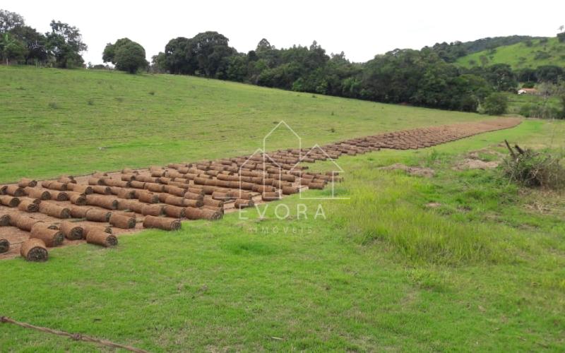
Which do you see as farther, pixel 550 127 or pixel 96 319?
pixel 550 127

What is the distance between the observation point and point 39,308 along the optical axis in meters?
5.77

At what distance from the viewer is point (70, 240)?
28.0 ft

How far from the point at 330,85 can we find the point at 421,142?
47.9 metres

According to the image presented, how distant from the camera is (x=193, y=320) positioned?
18.2ft

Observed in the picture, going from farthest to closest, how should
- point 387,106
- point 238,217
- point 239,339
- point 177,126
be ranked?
point 387,106
point 177,126
point 238,217
point 239,339

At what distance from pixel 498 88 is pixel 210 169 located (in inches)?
3018

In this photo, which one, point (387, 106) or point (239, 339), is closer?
point (239, 339)

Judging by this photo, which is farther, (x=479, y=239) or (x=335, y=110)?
(x=335, y=110)

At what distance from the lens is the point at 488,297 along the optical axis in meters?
6.33

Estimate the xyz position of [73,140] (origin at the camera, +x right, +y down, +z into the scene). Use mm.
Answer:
(-11073, -1930, 23547)

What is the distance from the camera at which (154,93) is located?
141ft

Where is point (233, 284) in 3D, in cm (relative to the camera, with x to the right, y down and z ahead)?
(-73, 162, 661)

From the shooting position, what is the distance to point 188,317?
5.64m

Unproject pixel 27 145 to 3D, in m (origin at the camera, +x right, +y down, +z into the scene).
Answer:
(-12.21, -1.47, 21.22)

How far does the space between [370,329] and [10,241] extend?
7182 mm

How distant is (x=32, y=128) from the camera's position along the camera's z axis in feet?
80.0

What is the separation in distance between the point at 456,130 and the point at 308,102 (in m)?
22.5

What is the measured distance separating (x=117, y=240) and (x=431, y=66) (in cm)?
7078

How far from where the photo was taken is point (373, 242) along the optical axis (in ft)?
28.0

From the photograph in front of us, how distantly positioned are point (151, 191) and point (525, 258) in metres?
9.63

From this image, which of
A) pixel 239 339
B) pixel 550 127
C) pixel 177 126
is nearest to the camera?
pixel 239 339

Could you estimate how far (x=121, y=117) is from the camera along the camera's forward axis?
31.0 m
